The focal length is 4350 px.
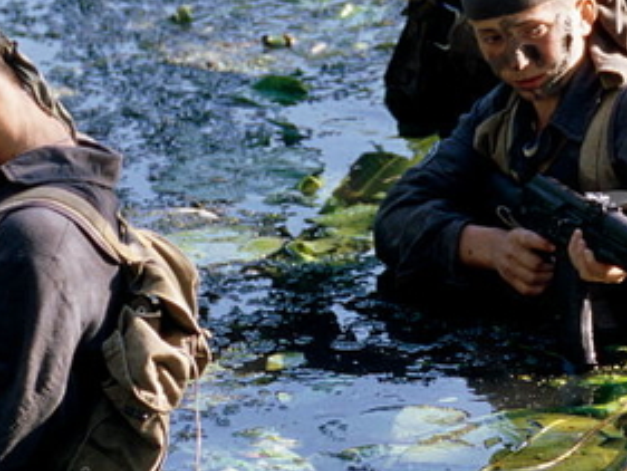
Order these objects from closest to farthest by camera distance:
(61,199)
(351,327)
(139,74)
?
1. (61,199)
2. (351,327)
3. (139,74)

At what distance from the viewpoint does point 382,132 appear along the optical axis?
40.7ft

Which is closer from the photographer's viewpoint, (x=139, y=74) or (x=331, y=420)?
(x=331, y=420)

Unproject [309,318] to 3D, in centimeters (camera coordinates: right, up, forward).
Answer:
(-1, -20, 1043)

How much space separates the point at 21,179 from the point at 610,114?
1.76 metres

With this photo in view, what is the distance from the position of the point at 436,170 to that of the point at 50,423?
7.91 ft

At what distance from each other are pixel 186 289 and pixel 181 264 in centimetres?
6

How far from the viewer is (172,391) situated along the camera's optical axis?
8181 mm

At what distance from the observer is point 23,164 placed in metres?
8.26

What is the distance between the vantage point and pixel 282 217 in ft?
37.7

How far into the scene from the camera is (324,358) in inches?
395

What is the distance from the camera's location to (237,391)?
31.9 ft

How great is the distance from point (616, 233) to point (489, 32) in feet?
2.23

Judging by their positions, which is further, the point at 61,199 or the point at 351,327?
the point at 351,327

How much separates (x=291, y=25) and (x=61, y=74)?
929 millimetres

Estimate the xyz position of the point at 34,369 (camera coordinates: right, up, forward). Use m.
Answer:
(-0.50, -0.24, 7.74)

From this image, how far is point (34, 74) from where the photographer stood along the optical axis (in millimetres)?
8579

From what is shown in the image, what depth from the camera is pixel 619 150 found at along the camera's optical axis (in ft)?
31.0

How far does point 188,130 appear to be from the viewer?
12601 millimetres

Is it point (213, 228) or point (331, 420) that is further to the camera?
point (213, 228)

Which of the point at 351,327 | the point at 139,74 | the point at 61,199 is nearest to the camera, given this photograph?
the point at 61,199

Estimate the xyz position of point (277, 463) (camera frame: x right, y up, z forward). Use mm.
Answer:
(-74, -471, 9026)

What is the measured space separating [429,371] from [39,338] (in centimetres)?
220
